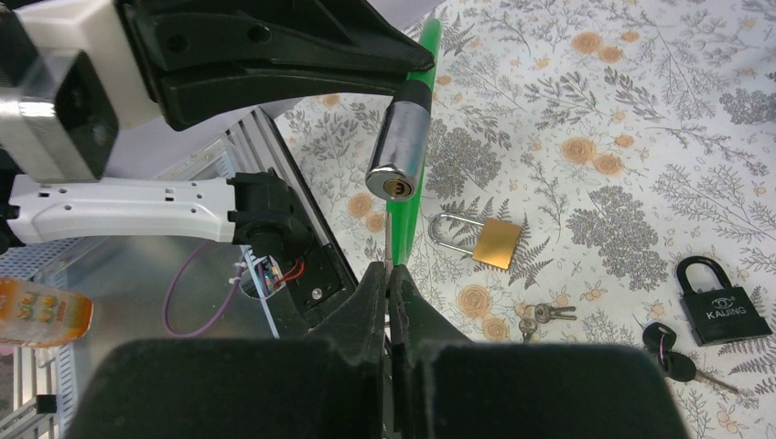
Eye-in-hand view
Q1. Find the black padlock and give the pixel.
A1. <723, 306>

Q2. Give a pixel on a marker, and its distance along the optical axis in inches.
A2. I don't see the marker anywhere in the frame.

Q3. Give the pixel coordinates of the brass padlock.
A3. <494, 240>

